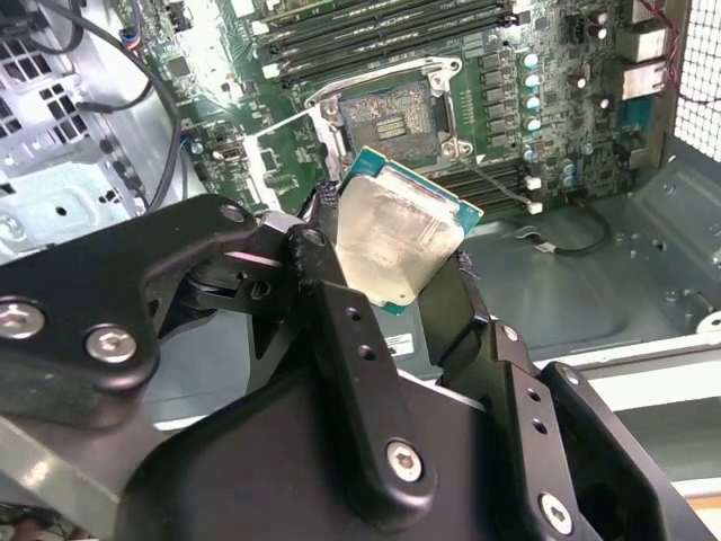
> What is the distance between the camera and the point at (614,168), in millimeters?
315 millimeters
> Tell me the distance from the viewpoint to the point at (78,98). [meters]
0.302 meters
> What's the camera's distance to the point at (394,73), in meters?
0.280 meters
